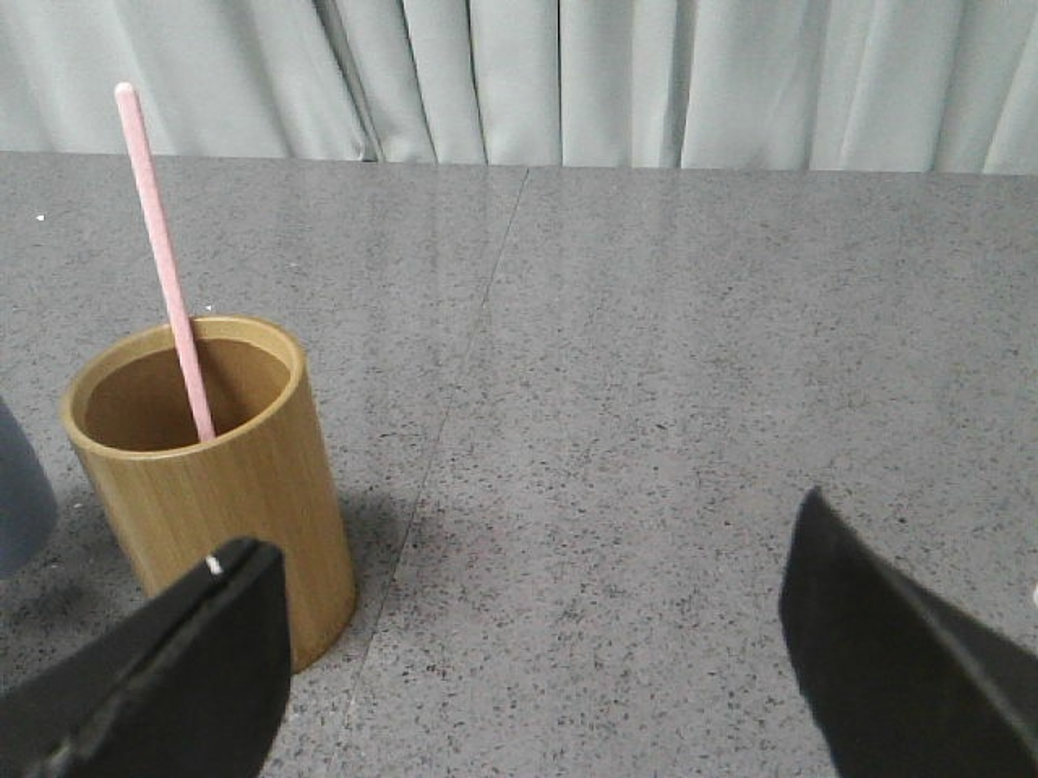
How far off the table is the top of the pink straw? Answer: 20.6 centimetres
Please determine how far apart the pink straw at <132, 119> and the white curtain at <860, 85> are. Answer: 57.7 centimetres
